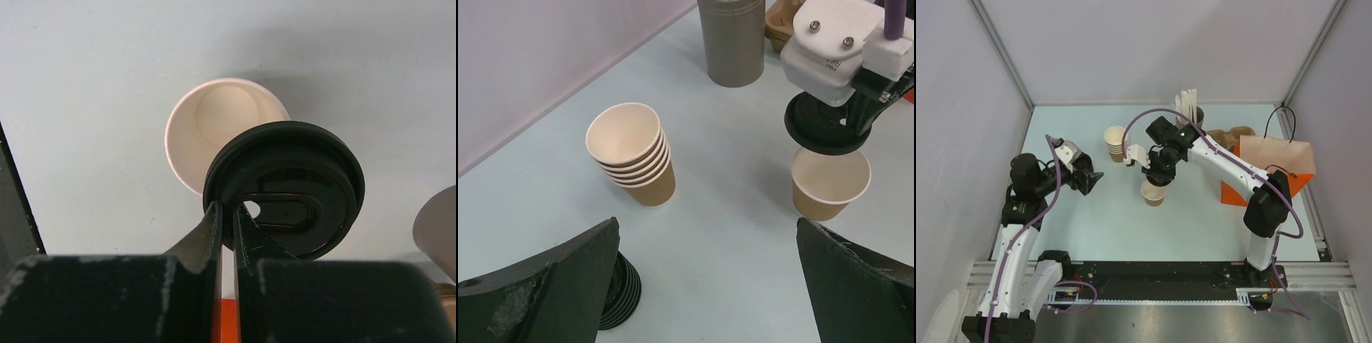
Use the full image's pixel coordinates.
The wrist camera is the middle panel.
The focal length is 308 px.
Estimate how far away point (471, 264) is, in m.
0.45
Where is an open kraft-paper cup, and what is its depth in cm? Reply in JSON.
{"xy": [830, 185], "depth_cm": 42.8}
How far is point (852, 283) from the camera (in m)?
0.09
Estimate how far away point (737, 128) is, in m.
0.50
